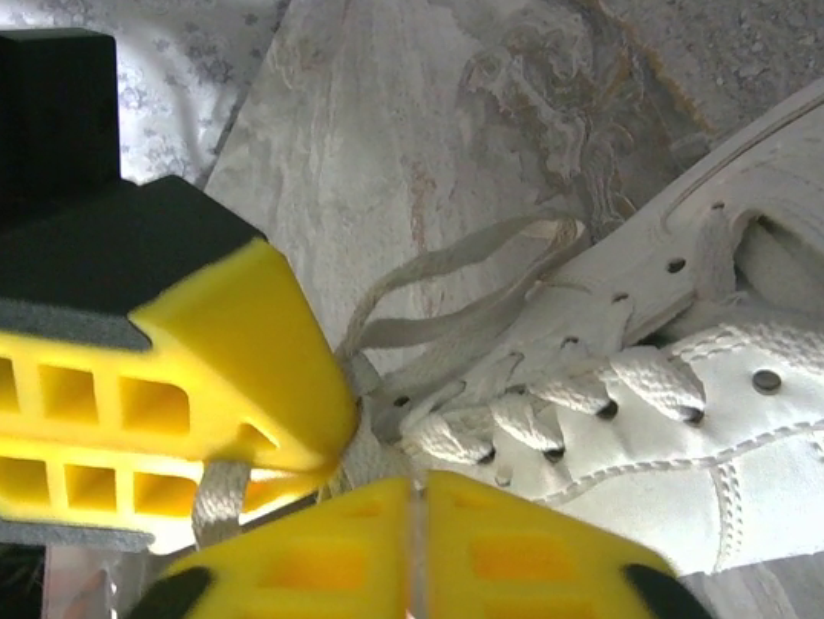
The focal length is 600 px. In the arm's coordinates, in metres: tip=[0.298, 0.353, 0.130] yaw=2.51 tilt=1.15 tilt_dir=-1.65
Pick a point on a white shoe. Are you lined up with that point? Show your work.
White shoe: pixel (728, 322)
Spot straight below the gripper: (544, 509)
Gap right in the picture ≈ 0.040 m
Gap up in the picture ≈ 0.025 m
Picture right, in the arm's axes = (cos(yaw), sin(yaw)) = (cos(2.51), sin(2.51)) = (-0.807, 0.590)
Picture up, in the arm's axes = (-sin(yaw), cos(yaw)) = (-0.590, -0.807)
Move = gap right · picture right + gap up · picture up = 0.040 · (-0.807, 0.590) + 0.025 · (-0.590, -0.807) = (-0.047, 0.003) m
Target = tip + move = (0.298, 0.353) + (-0.047, 0.003) = (0.251, 0.356) m
Distance to move = √((-0.047)² + 0.003²) = 0.047 m
Lined up (within 0.02 m)? 0.047 ≥ 0.02, so no
